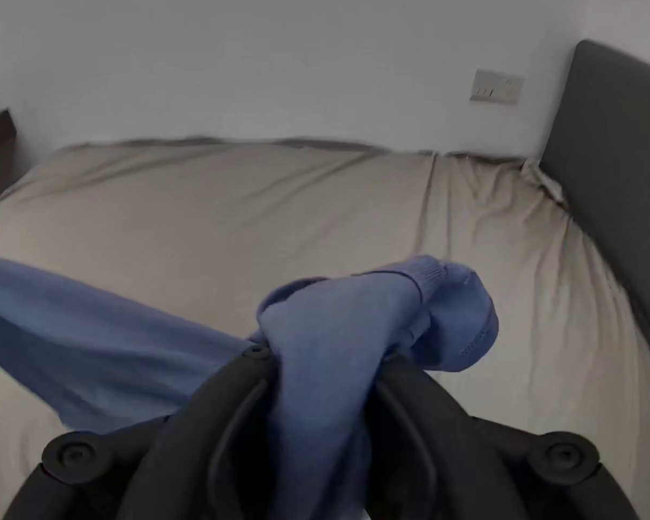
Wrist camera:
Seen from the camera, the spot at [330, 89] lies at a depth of 78.8cm.
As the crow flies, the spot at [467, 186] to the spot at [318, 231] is 46.5cm.
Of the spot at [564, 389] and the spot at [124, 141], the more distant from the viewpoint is the spot at [124, 141].
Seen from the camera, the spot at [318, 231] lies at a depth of 65.2cm.
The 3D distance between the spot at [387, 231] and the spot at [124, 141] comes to 98.5cm.
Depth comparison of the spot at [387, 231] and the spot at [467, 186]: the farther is the spot at [467, 186].
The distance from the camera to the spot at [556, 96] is 72.3cm.
